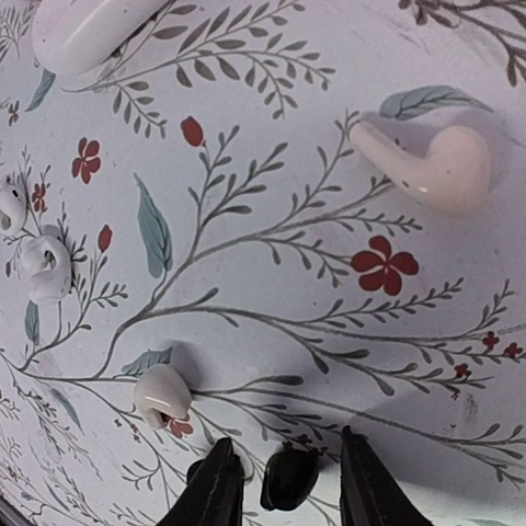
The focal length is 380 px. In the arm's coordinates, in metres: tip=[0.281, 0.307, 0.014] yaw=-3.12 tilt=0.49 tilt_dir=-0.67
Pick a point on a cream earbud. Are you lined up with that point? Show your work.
Cream earbud: pixel (450, 181)
Spot straight below the gripper: (299, 438)
Gap right in the picture ≈ 0.037 m
Gap up in the picture ≈ 0.069 m
Picture right, in the arm's axes = (cos(yaw), sin(yaw)) = (cos(-3.12), sin(-3.12)) = (-1.000, -0.022)
Picture up, in the arm's axes = (-sin(yaw), cos(yaw)) = (0.022, -1.000)
Move = gap right × picture right + gap up × picture up = 0.037 × (-1.000, -0.022) + 0.069 × (0.022, -1.000) = (-0.035, -0.070) m
Goal = tip + move = (0.281, 0.307) + (-0.035, -0.070) = (0.246, 0.237) m
Length of the move = √((-0.035)² + (-0.070)²) = 0.078 m
Lined up (within 0.02 m)? 0.078 ≥ 0.02, so no
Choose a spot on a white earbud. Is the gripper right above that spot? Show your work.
White earbud: pixel (44, 254)
Spot straight below the gripper: (299, 438)
Gap right in the picture ≈ -0.101 m
Gap up in the picture ≈ 0.052 m
Picture right, in the arm's axes = (cos(yaw), sin(yaw)) = (cos(-3.12), sin(-3.12)) = (-1.000, -0.022)
Picture up, in the arm's axes = (-sin(yaw), cos(yaw)) = (0.022, -1.000)
Move = gap right × picture right + gap up × picture up = -0.101 × (-1.000, -0.022) + 0.052 × (0.022, -1.000) = (0.102, -0.050) m
Goal = tip + move = (0.281, 0.307) + (0.102, -0.050) = (0.383, 0.257) m
Length of the move = √(0.102² + (-0.050)²) = 0.114 m
Lined up (within 0.02 m)? 0.114 ≥ 0.02, so no
